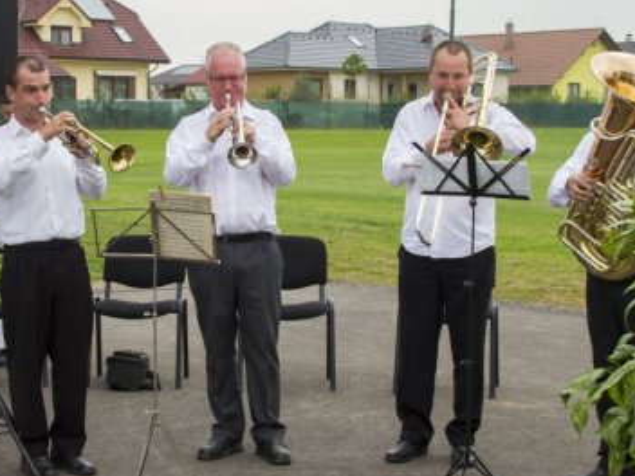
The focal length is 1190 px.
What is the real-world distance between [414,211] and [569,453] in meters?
1.46

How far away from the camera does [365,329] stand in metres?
9.60

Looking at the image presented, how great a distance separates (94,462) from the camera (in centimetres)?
592

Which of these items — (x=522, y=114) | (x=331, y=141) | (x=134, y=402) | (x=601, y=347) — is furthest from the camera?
(x=331, y=141)

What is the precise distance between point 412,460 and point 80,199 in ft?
6.89

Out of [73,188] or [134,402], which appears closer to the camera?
[73,188]

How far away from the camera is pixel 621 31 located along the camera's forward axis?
1932cm

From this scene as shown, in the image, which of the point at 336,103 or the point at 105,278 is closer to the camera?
the point at 105,278

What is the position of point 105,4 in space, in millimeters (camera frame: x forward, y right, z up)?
(53486, -9646, 10656)

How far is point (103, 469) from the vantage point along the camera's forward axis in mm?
5789

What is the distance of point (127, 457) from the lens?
6.03 metres

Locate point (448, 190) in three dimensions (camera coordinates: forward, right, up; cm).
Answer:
(521, 56, 21)

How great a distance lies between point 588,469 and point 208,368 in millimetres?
1930

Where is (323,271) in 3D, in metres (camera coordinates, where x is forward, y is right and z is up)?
(8.12, 0.04, -0.23)

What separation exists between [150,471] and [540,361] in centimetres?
355

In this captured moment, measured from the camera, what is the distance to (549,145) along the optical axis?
31.6 meters

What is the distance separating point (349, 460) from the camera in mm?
5996

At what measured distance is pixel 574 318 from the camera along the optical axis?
33.3 feet

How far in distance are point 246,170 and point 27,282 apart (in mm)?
1215

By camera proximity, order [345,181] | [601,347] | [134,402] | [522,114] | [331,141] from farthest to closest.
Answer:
1. [331,141]
2. [522,114]
3. [345,181]
4. [134,402]
5. [601,347]

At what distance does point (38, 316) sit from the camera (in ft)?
18.5

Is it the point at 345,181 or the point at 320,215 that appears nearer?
the point at 320,215

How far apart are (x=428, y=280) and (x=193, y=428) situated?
1644 millimetres
